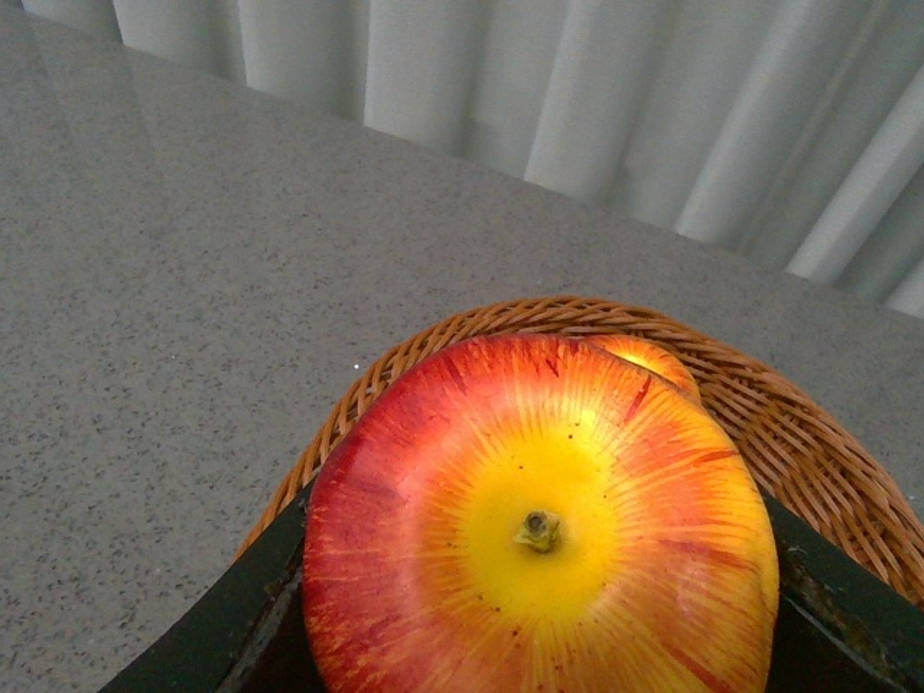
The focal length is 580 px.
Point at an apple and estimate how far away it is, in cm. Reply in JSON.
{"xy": [537, 520], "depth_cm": 6.7}
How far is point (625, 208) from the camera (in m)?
0.543
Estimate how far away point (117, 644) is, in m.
0.215
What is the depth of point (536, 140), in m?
0.501
